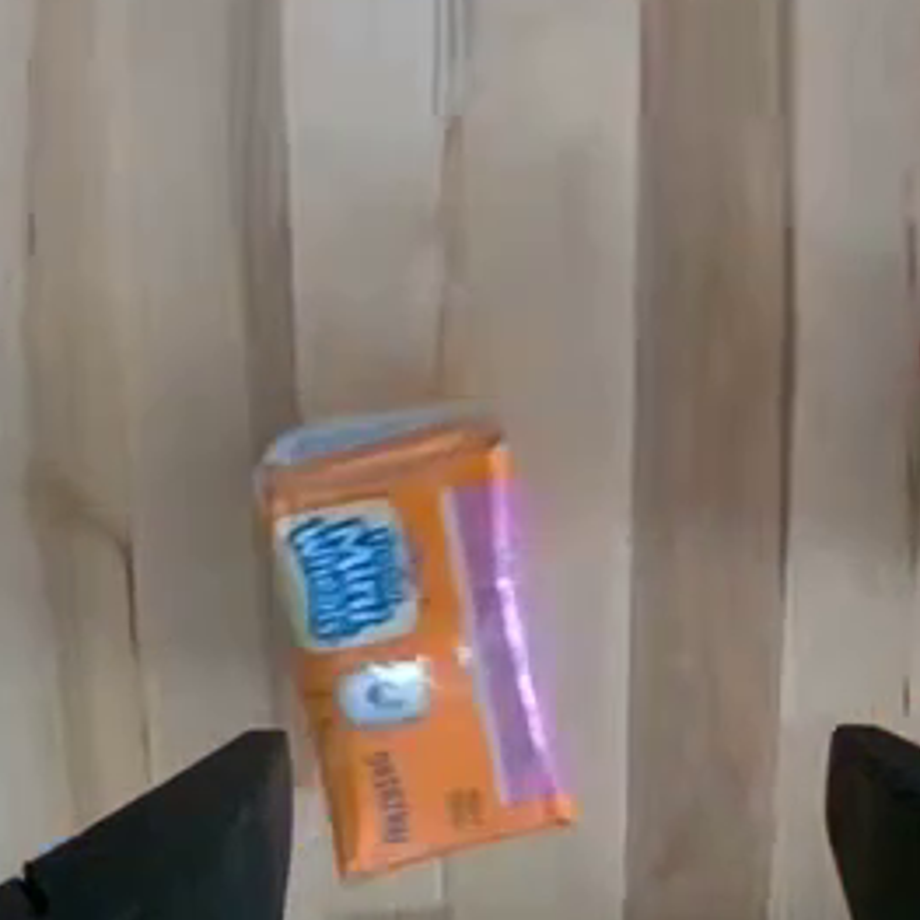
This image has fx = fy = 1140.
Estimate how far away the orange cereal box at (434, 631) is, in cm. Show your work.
Physical size ≈ 3.6 cm
Opposite edges: (300, 658), (519, 614)
Size in pixels = √((519 - 300)² + (658 - 614)²) = 223 px
Depth = focal length × physical size / size in pixels = 1140 × 3.6 / 223 = 18.4 cm
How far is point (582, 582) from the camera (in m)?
0.313
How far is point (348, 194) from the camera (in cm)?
28.6
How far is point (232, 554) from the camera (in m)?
0.303
